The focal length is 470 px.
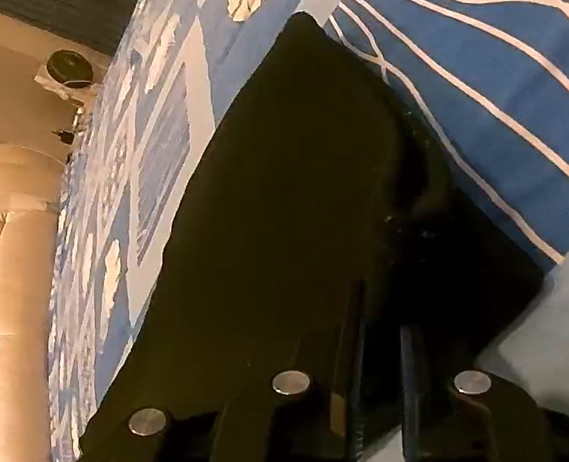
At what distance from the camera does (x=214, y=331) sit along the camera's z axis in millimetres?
163

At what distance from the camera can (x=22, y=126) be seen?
7.467 feet

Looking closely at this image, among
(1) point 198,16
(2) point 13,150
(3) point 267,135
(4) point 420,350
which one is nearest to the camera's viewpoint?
(4) point 420,350

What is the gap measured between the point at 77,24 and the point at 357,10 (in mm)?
3186

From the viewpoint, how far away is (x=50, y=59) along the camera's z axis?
8.427 feet

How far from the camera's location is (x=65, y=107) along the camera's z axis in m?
2.53

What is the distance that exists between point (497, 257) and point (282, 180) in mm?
72

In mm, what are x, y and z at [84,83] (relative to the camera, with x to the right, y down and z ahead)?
(-1297, -868, 2624)

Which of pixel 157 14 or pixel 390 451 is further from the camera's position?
pixel 157 14

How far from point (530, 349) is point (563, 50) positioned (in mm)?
69

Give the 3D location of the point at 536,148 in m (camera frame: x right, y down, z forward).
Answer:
(0.056, -0.018, 0.092)

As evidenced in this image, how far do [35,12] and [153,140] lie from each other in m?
2.98

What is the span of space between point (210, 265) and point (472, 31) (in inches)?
4.72

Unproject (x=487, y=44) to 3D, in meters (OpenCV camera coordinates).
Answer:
(0.053, -0.050, 0.108)

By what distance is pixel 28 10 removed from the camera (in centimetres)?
254.2

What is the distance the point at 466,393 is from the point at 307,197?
0.258 ft

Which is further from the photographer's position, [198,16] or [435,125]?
[198,16]

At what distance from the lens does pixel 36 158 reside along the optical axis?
196.4 centimetres

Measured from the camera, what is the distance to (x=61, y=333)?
1.13m

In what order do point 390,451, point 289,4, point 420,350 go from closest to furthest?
point 420,350 < point 390,451 < point 289,4

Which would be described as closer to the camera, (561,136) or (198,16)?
(561,136)

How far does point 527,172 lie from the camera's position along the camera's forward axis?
9.3 centimetres

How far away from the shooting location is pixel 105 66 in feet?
9.22
